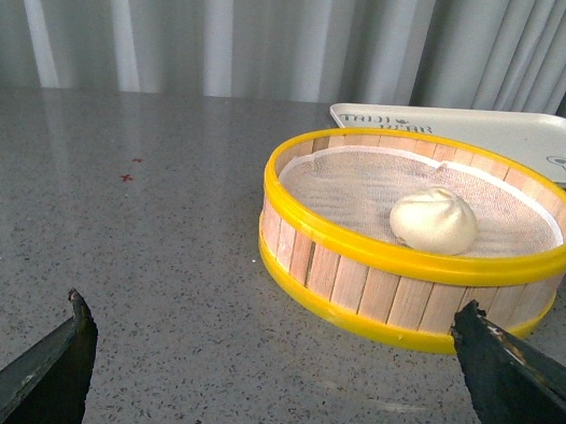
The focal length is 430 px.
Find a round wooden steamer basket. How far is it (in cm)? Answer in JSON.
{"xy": [390, 293], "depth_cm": 24.6}
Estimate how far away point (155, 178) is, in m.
0.447
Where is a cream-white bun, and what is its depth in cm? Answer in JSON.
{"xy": [430, 220], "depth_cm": 28.9}
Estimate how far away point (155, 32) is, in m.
0.690
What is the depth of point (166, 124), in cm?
60.9
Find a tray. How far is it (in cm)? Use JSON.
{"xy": [540, 141], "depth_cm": 61.8}
